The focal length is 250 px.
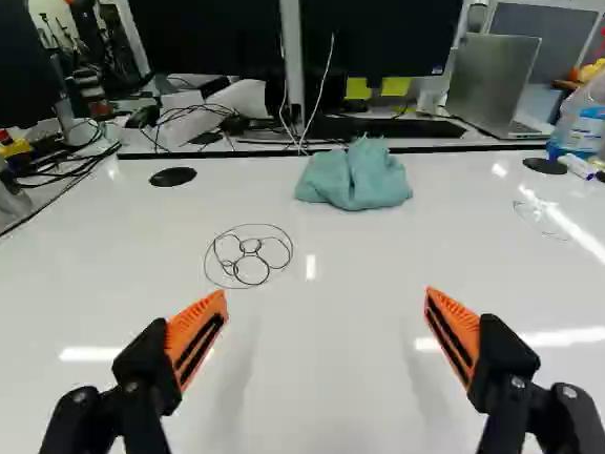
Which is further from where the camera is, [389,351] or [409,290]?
[409,290]

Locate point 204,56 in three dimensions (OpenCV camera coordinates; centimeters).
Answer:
(-23.8, -41.6, 65.2)

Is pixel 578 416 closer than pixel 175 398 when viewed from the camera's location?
Yes

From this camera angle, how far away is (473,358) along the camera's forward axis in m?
0.109

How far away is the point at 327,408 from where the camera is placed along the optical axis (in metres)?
0.192

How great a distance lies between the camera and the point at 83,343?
250 mm

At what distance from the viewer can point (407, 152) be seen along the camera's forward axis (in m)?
0.633

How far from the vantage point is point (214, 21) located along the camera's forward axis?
23.67 inches

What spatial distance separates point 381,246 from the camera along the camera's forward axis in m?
0.347

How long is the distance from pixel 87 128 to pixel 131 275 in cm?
84.5

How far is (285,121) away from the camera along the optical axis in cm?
66.6

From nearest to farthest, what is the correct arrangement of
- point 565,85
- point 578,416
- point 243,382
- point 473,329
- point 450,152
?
point 578,416 → point 473,329 → point 243,382 → point 450,152 → point 565,85

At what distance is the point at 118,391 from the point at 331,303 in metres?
0.203

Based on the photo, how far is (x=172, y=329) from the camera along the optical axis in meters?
0.135

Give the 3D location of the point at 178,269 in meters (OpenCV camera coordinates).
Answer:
(-0.156, 0.054, 0.327)

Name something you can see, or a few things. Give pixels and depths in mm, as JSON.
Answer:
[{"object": "open laptop", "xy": [494, 79], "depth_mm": 626}, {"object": "white tabletop", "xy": [326, 410], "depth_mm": 191}, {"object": "green towel", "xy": [355, 176], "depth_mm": 458}, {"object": "spray bottle", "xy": [580, 125], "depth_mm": 513}, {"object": "black disc", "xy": [171, 176], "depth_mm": 545}, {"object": "blue-capped marker", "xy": [576, 165], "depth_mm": 503}]

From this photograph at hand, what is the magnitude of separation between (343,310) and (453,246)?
0.193 m

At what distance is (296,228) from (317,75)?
480 mm
